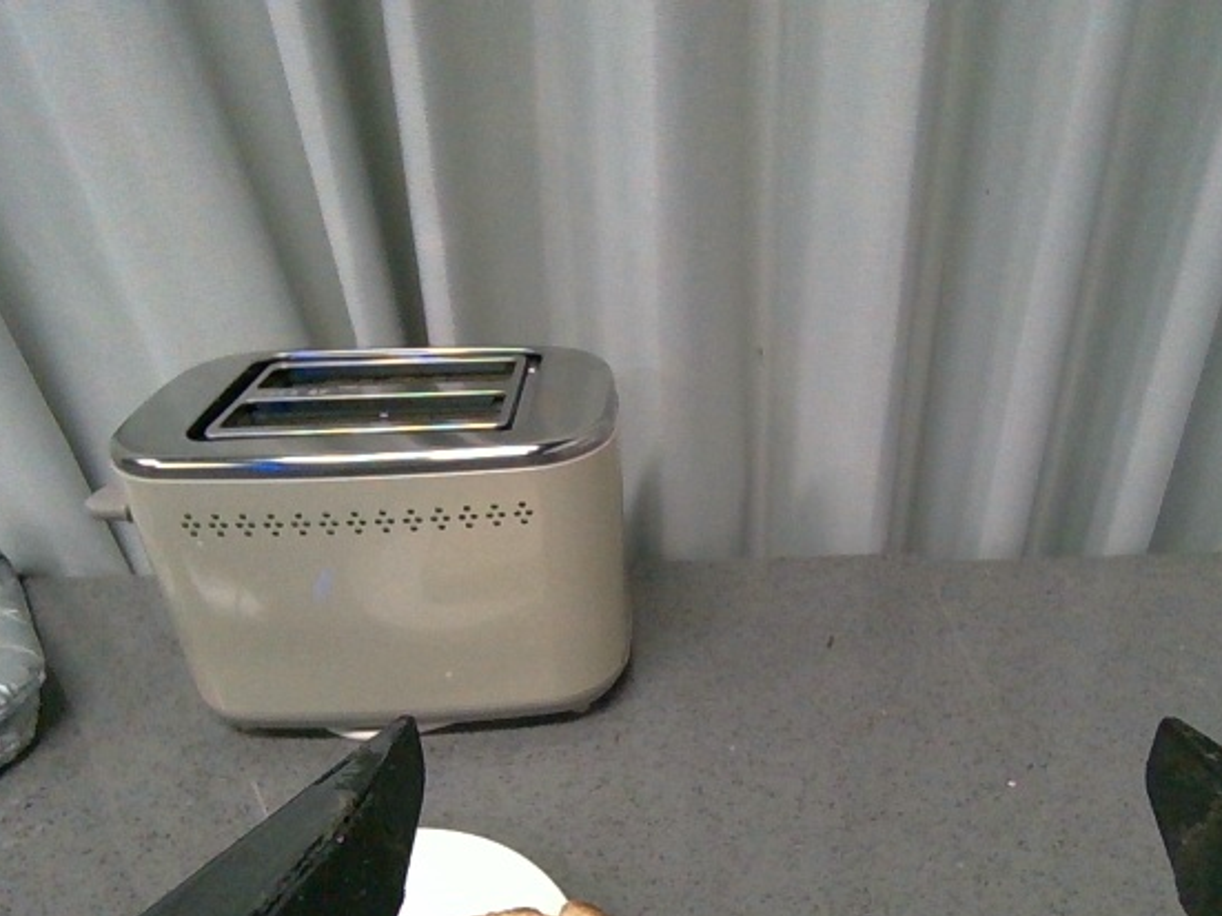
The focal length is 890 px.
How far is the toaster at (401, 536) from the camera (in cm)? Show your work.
Real size ≈ 23.7 cm
Edges: (147, 550), (621, 524)
Apparent size = √((621 − 147)² + (550 − 524)²) = 475 px
Distance = focal length × real size / apparent size = 890 × 23.7 / 475 = 44.4 cm
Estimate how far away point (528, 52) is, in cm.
55.2
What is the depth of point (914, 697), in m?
0.54
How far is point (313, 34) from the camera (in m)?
0.50
